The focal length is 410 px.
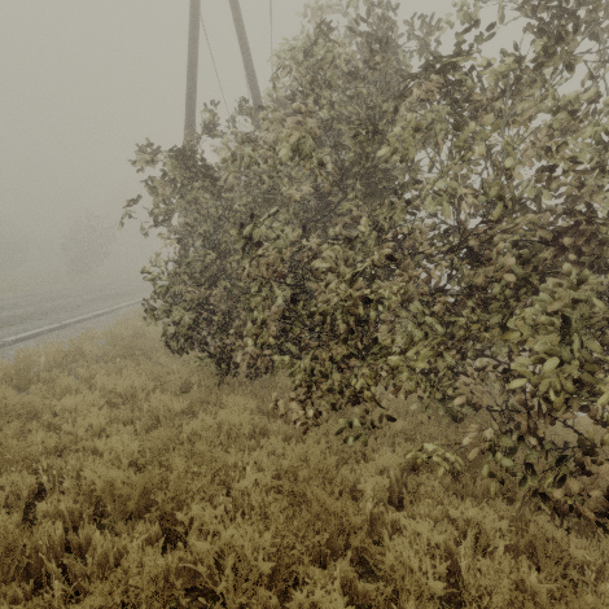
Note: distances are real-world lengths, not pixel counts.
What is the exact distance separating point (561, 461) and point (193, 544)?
3450mm

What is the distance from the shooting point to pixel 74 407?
6.12m

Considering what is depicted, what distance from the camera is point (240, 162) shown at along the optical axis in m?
5.06

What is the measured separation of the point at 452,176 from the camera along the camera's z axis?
5.04 metres

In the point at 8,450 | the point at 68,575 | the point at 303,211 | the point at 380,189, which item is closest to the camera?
the point at 68,575

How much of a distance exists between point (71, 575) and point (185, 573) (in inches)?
35.9

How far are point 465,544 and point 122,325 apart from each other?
1049 centimetres

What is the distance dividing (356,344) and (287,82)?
693 cm

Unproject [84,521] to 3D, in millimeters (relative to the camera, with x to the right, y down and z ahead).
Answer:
(-2249, 2223, 3996)

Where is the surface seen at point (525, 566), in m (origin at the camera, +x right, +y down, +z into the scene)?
(1.81, 2.16, 3.25)

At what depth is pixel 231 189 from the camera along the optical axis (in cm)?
753

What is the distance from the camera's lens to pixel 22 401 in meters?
5.93

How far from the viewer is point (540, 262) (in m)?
4.59

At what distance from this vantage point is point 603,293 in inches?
162

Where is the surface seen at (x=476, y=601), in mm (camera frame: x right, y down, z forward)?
(1366, 2374, 3116)

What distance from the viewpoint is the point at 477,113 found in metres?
4.13

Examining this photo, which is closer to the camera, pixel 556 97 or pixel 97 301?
pixel 556 97

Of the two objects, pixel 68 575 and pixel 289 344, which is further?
pixel 289 344

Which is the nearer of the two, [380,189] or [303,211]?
[380,189]

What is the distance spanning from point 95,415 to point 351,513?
382 cm

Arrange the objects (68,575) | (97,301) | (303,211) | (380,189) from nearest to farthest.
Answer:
(68,575) → (380,189) → (303,211) → (97,301)
